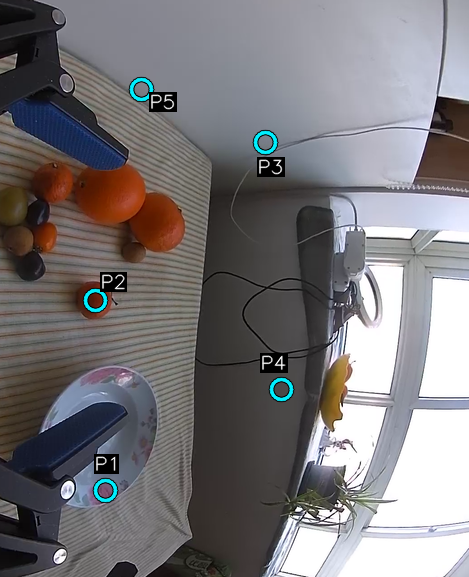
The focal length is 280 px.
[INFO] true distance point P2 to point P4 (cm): 47.0
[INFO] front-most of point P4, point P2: point P2
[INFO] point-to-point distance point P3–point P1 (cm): 54.7
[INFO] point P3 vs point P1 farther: point P3
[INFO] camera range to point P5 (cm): 27.2
